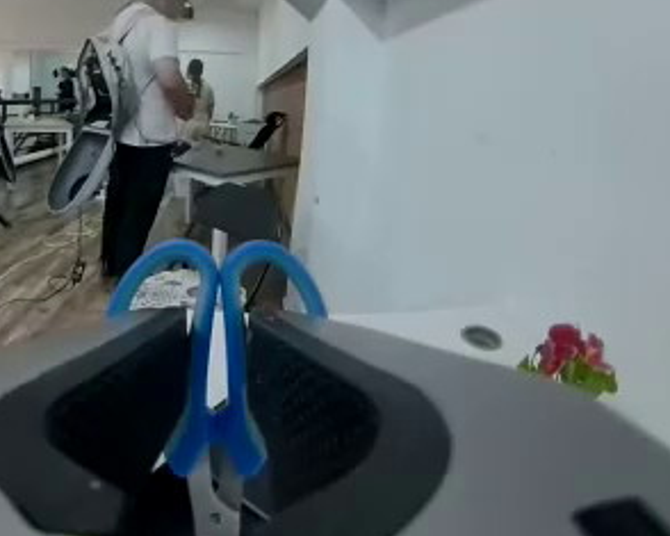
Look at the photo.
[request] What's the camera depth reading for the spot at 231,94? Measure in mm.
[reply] roughly 4303 mm
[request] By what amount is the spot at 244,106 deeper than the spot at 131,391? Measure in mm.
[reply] roughly 4355 mm
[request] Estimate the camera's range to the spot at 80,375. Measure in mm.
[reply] roughly 65 mm
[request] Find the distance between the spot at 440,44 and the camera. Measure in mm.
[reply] roughly 720 mm
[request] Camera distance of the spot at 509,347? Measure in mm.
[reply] roughly 573 mm
